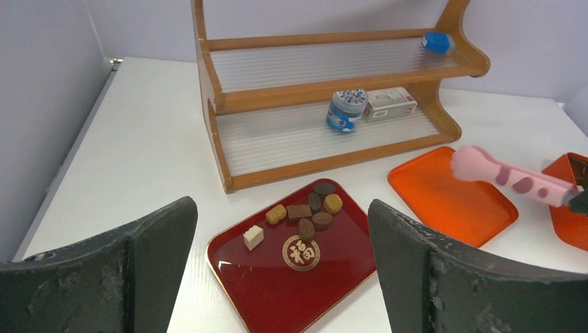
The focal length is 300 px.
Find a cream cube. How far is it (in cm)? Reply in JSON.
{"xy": [254, 234], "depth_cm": 42.1}
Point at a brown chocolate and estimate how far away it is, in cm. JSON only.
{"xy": [305, 225], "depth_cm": 45.1}
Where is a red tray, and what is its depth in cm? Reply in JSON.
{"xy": [280, 296], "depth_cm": 39.7}
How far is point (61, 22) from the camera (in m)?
0.497
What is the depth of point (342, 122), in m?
0.564
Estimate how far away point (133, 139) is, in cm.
52.1
